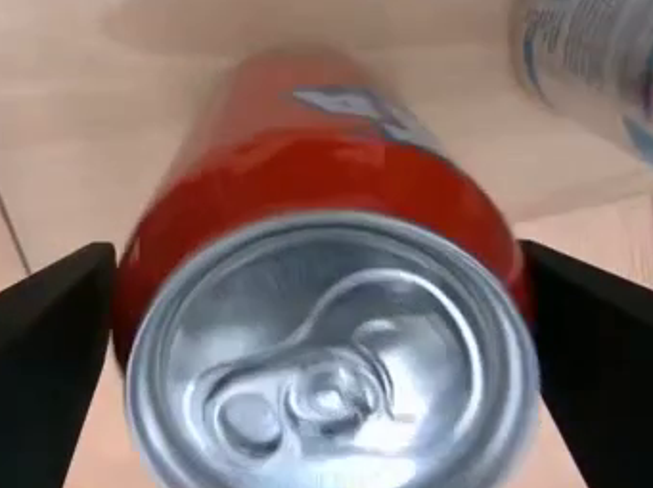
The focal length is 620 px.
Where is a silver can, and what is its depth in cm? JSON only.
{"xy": [332, 372], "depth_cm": 8.2}
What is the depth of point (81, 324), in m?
0.09
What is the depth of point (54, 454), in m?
0.08
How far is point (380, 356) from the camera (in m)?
0.08
